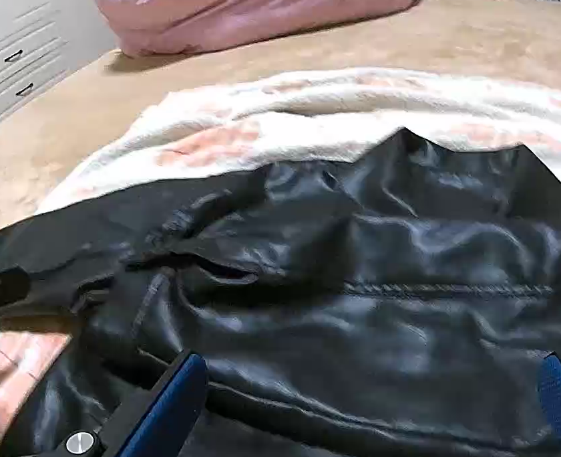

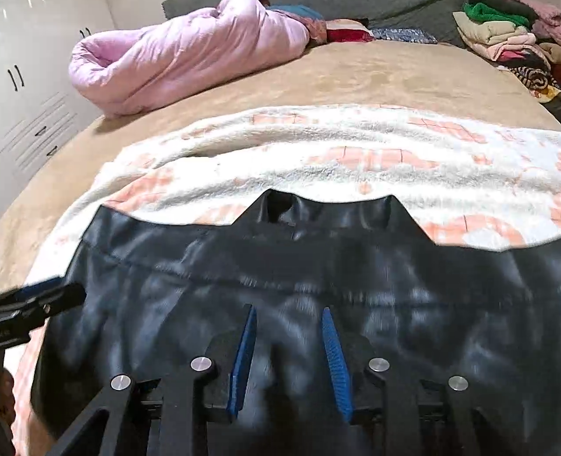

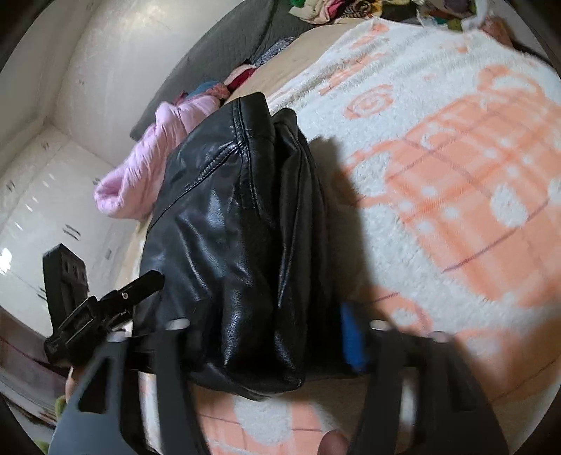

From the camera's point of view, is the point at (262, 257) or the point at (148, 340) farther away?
point at (262, 257)

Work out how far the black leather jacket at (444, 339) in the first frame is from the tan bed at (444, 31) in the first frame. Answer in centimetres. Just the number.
82.5

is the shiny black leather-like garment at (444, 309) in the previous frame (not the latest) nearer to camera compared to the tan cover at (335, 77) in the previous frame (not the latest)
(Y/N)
Y

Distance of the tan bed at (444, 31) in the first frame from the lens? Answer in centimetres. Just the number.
80.0

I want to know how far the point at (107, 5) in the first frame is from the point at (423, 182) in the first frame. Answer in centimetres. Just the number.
95.8

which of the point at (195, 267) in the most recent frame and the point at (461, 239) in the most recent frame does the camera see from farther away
point at (195, 267) in the most recent frame

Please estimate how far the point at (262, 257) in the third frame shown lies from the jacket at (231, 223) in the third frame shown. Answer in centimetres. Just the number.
3.0

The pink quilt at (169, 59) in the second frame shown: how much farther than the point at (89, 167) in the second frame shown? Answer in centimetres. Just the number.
9.2

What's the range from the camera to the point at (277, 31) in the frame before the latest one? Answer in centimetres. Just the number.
79.5

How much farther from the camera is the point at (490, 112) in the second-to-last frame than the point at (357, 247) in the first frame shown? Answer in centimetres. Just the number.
14.8

